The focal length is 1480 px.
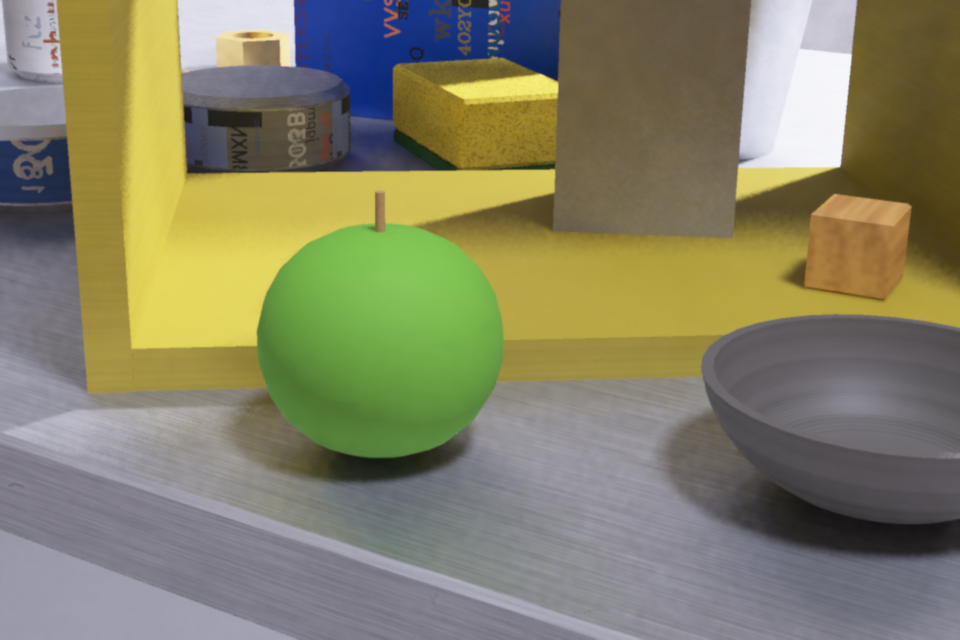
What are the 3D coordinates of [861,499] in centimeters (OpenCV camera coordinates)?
(8.5, 4.0, 33.0)

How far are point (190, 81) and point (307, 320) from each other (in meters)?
0.340

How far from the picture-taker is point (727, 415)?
0.346m

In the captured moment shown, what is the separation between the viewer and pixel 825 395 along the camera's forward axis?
1.299 feet

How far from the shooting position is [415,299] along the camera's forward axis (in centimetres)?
35.1

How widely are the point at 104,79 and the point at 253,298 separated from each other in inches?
3.65

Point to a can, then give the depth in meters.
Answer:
[265,119], 0.631 meters

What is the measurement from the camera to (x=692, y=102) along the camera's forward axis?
50.9cm

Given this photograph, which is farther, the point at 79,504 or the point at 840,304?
the point at 840,304

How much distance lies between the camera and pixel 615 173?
1.704ft

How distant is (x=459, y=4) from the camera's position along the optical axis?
2.364 feet

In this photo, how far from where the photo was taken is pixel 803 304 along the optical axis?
45.8cm

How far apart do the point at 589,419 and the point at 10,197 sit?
0.286 m

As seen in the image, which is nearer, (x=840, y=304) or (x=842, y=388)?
(x=842, y=388)

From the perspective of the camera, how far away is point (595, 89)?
20.08 inches

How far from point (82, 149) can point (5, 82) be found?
477 millimetres

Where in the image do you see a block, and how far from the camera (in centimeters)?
(857, 246), 46.0 centimeters

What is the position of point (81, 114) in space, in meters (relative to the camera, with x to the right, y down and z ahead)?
(-0.105, -0.054, 0.390)

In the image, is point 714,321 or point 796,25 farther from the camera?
point 796,25
